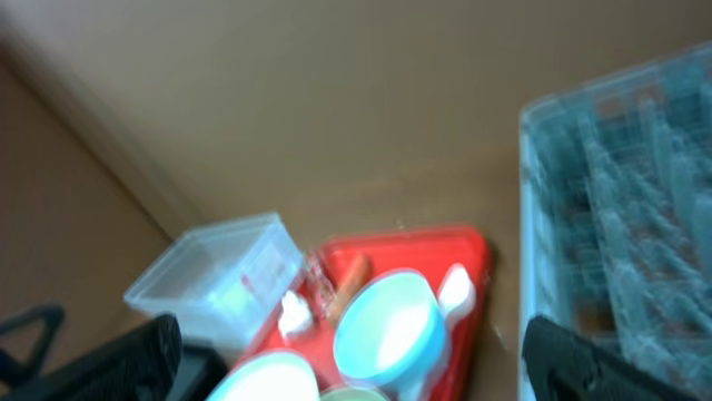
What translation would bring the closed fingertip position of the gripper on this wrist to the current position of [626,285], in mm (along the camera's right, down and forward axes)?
(177, 21, 136)

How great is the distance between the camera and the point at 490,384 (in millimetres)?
309

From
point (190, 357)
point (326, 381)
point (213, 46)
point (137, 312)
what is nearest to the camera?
point (326, 381)

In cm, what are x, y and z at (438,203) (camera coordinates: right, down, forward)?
(13.5, 0.6, 56.7)

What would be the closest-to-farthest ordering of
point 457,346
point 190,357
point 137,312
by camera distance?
point 457,346
point 190,357
point 137,312

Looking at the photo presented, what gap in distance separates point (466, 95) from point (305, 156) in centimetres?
36.4

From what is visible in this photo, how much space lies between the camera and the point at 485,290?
0.389m

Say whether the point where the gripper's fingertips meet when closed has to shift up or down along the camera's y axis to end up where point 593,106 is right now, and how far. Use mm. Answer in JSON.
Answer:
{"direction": "up", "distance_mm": 142}

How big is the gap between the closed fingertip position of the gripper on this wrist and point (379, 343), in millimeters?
325

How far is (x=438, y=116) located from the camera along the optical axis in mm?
637

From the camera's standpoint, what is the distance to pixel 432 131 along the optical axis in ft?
2.163

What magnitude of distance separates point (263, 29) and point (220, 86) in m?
0.175

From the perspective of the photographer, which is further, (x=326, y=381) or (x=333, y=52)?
(x=333, y=52)

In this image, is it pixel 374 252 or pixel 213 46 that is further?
pixel 213 46

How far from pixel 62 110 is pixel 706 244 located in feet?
3.874

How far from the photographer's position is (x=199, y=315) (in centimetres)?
50.9

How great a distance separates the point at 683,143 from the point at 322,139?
562mm

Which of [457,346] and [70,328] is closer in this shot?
[457,346]

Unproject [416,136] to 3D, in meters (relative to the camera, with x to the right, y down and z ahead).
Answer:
(0.120, -0.118, 0.676)

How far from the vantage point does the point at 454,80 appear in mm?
589

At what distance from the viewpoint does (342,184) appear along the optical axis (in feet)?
2.672

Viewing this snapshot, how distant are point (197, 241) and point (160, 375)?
2.422ft

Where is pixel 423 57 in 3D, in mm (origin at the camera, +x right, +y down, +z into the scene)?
(114, -230, 583)

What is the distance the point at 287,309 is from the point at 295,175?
16.36 inches

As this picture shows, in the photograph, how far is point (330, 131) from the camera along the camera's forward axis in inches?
28.88

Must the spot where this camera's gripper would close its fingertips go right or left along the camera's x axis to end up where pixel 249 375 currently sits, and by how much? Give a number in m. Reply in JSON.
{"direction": "left", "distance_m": 0.127}

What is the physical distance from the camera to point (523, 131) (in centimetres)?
40.7
